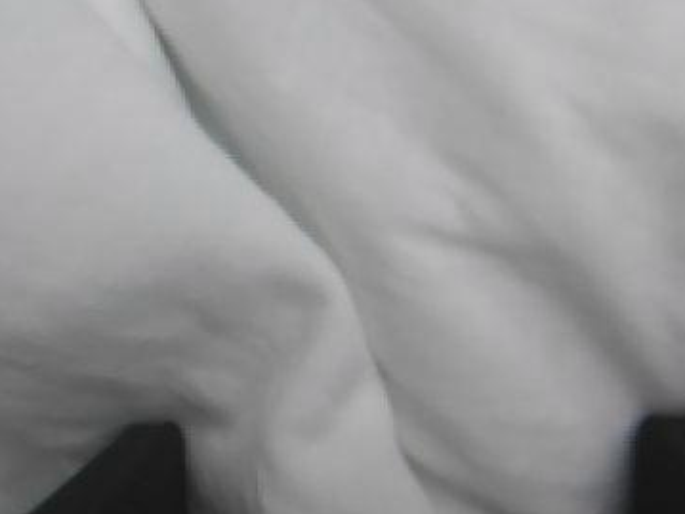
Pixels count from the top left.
depth of the spot at x=556, y=448 = 0.114 m
depth of the spot at x=353, y=12 = 0.116 m
depth of the spot at x=384, y=258 = 0.114 m
depth of the spot at x=142, y=0 = 0.119 m
